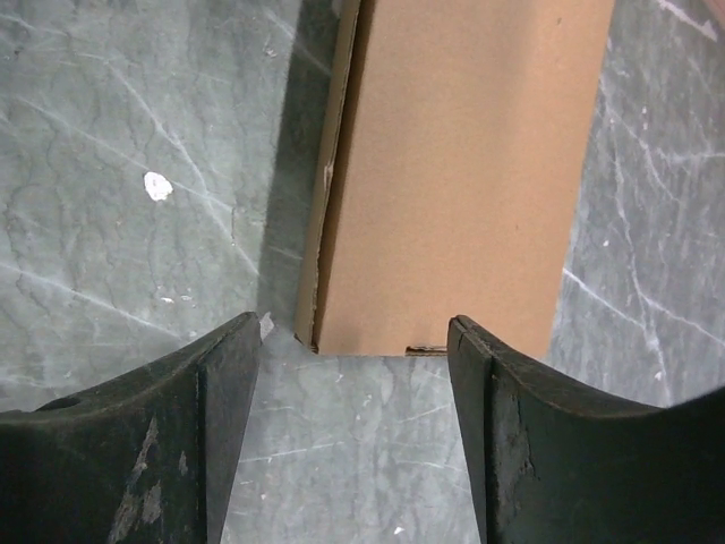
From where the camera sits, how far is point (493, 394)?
9.2 centimetres

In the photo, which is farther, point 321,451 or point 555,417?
point 321,451

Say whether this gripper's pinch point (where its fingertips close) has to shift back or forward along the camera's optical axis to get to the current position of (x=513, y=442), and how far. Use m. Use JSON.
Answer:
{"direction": "back", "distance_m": 0.070}

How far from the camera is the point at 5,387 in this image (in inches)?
5.98

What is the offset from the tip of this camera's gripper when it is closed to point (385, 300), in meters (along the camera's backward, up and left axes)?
(-0.038, 0.003, -0.009)

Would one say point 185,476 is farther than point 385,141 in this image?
No

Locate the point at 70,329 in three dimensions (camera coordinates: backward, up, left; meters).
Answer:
(-0.158, -0.022, 0.108)

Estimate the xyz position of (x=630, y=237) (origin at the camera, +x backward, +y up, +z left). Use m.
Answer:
(-0.312, 0.022, -0.183)

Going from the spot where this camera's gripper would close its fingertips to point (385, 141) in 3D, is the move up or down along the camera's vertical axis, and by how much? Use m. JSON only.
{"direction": "up", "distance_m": 0.067}

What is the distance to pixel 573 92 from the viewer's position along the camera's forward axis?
0.216 meters

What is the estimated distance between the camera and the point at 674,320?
35.8 centimetres

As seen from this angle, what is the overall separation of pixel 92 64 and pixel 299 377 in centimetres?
14.6

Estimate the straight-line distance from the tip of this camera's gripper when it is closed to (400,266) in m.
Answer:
0.045

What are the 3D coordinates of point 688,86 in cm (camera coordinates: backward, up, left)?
(-31.8, 13.1, -22.9)

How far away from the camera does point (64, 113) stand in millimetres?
148

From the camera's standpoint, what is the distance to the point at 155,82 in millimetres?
160

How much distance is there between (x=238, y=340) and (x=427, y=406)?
0.483ft

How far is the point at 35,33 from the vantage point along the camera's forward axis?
0.465ft

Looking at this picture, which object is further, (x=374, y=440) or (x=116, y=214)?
(x=374, y=440)

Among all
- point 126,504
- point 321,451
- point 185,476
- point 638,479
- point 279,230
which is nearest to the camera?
point 638,479

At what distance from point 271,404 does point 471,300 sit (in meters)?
0.103

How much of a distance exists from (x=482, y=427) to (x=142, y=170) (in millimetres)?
144

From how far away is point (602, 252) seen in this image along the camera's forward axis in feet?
0.979

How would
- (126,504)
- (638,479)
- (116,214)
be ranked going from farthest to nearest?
1. (116,214)
2. (126,504)
3. (638,479)

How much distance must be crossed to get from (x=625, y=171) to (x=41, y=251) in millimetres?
326

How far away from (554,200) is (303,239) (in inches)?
4.92

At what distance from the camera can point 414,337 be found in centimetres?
19.6
